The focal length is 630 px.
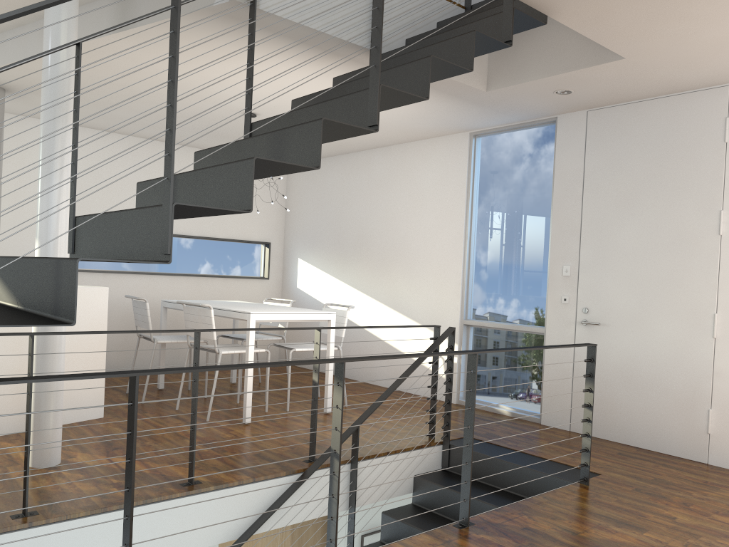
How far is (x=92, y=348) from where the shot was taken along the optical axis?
3993mm

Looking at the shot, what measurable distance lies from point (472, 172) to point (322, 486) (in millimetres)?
2876

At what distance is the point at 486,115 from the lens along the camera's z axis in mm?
4556

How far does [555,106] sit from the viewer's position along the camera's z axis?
4.25 metres

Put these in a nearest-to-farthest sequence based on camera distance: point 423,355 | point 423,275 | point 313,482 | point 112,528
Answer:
point 423,355 → point 112,528 → point 313,482 → point 423,275

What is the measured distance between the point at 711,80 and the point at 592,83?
639 millimetres

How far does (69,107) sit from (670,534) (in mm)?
3287

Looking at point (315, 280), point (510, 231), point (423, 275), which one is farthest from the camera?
point (315, 280)

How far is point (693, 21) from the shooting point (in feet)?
9.25

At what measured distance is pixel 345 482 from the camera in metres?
3.39

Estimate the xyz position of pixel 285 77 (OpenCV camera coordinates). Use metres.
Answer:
(-0.49, -1.32, 3.92)

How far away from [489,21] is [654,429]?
8.65 feet

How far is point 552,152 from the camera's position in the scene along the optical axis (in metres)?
4.57

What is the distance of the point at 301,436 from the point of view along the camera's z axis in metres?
3.83

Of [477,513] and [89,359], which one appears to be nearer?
[477,513]

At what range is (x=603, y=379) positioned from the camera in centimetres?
415

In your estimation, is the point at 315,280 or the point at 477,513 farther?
the point at 315,280

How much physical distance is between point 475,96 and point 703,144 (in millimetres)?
1394

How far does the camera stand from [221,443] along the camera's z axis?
3604 millimetres

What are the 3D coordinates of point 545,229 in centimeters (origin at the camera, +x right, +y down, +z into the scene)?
(132, -44, 459)

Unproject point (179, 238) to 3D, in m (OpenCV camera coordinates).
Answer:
(-1.86, -0.51, 6.33)

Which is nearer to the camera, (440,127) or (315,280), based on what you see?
(440,127)

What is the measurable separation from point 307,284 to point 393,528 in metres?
3.54
